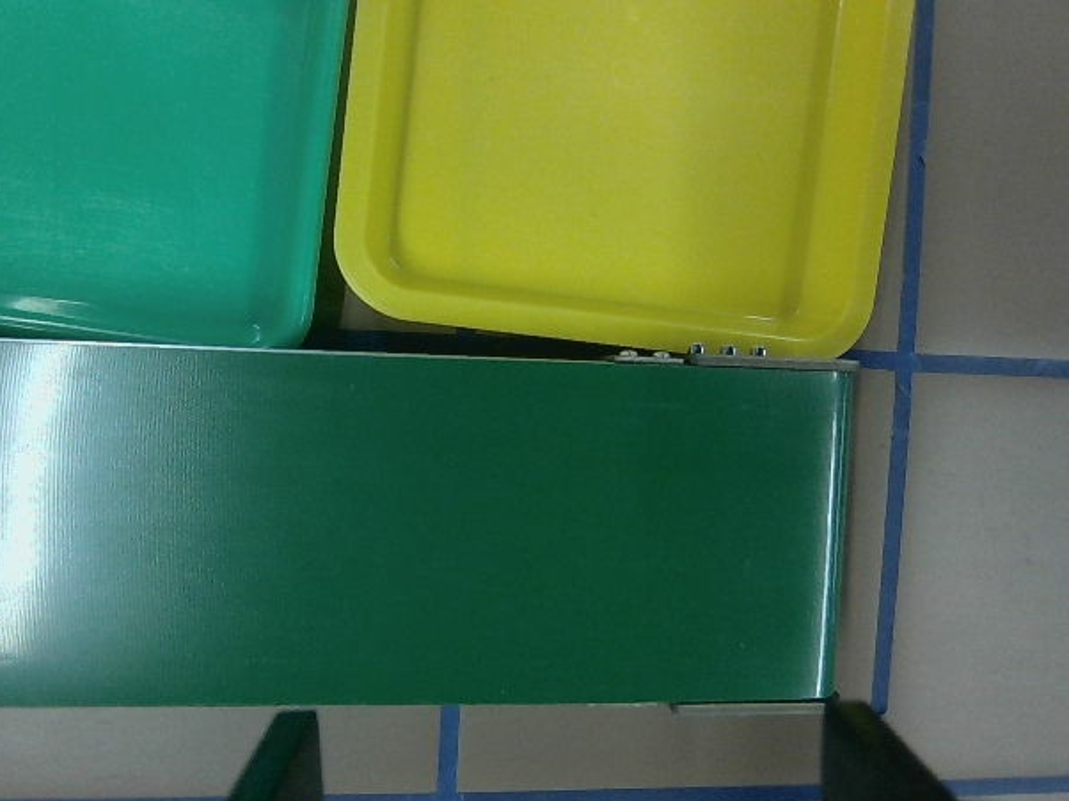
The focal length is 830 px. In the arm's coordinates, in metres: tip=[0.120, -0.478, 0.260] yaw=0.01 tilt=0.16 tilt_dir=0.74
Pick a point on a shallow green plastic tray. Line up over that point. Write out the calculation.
Shallow green plastic tray: pixel (132, 150)
Spot straight below the gripper: (482, 560)
Error right in the image ≈ -0.155 m
Error up in the image ≈ 0.191 m
Image right, in the arm's axes = (cos(yaw), sin(yaw)) = (cos(0.01), sin(0.01)) = (1.000, 0.010)
Image up, in the arm's axes = (-sin(yaw), cos(yaw)) = (-0.010, 1.000)
Move = error right × image right + error up × image up = -0.155 × (1.000, 0.010) + 0.191 × (-0.010, 1.000) = (-0.157, 0.189) m
New position = tip + move = (0.120, -0.478) + (-0.157, 0.189) = (-0.037, -0.289) m
Distance to move = √((-0.157)² + 0.189²) = 0.246 m
Lined up already (within 0.02 m)? 0.246 ≥ 0.02, so no
